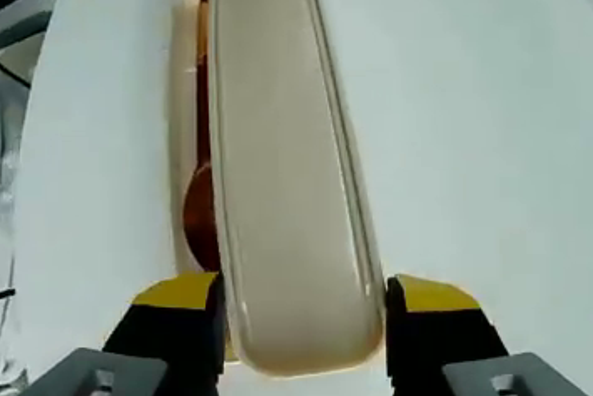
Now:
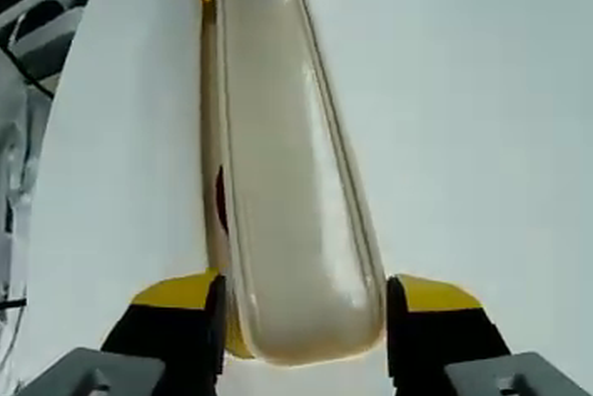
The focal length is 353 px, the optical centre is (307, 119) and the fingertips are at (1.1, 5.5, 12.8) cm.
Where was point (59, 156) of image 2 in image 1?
[39, 157]
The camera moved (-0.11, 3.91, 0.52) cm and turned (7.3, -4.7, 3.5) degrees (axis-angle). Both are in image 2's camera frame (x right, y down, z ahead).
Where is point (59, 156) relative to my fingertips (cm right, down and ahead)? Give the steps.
Same point in image 1: (39, 157)
Lens distortion: too large to triangulate
Depth by eye ≈ 18.8 cm
Right of the camera ≈ -16.3 cm
Down from the camera ≈ 2.4 cm
From the fingertips = (right, down, depth) − fingertips = (-16.3, 2.4, 18.8) − (1.1, 5.5, 12.8) = (-17.4, -3.1, 6.0) cm
Would closing now pinch that exact spot? no
